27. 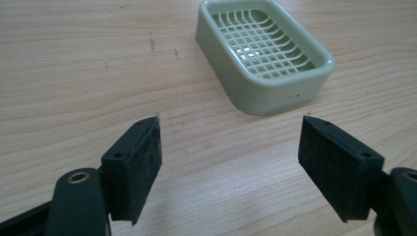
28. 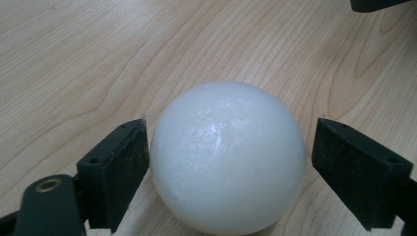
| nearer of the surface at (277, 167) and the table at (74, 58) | The surface at (277, 167). |
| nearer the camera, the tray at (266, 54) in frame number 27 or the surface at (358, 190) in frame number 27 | The surface at (358, 190) in frame number 27. |
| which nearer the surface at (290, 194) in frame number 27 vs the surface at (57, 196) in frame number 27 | The surface at (57, 196) in frame number 27. |
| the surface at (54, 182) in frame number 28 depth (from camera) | 6 cm. |
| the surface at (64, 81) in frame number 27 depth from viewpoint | 17 cm. |
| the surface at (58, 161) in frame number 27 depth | 14 cm. |
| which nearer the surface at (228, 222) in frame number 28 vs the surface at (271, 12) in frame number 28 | The surface at (228, 222) in frame number 28. |
